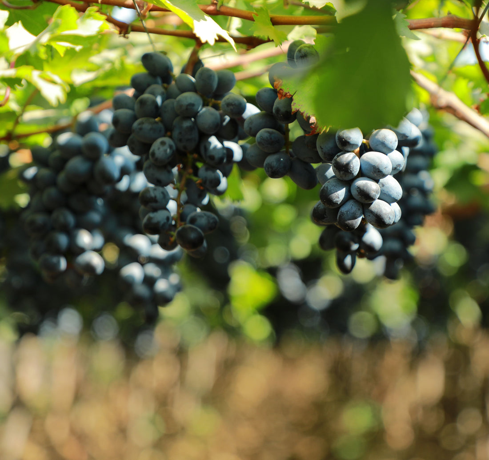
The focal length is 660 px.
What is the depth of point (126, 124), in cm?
53.8
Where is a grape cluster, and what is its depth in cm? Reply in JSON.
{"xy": [180, 146], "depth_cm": 52.4}
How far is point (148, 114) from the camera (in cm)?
52.8
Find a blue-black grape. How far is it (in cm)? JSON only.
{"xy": [147, 130], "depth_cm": 52.2}
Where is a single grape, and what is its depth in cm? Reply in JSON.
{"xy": [335, 192], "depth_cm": 44.7}
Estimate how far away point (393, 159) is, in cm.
46.2
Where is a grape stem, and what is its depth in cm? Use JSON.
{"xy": [182, 186], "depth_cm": 53.7}
